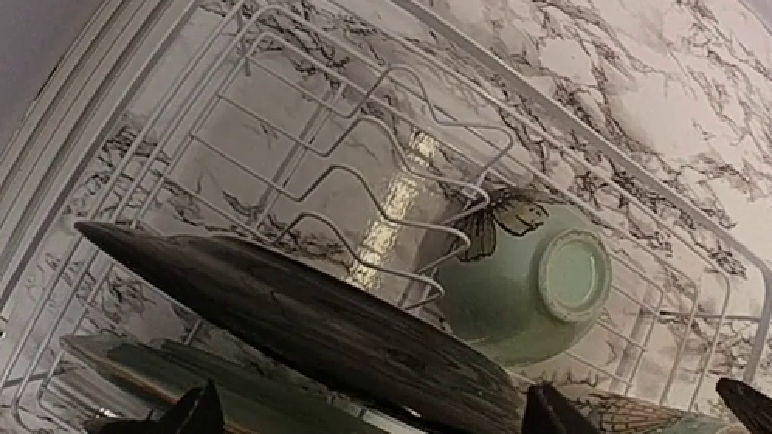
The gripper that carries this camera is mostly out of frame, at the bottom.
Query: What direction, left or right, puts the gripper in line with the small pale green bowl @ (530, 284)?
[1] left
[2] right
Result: 2
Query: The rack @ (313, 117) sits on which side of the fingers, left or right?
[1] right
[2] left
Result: 2
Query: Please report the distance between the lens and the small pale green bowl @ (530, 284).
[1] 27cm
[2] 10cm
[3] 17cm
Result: 1
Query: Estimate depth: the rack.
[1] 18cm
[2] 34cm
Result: 2
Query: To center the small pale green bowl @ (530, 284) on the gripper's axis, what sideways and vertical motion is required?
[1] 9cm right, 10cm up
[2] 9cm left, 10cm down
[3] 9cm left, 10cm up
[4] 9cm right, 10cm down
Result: 4
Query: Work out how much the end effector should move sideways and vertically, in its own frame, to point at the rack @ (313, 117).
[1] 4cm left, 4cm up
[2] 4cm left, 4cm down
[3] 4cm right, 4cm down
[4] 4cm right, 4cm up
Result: 2
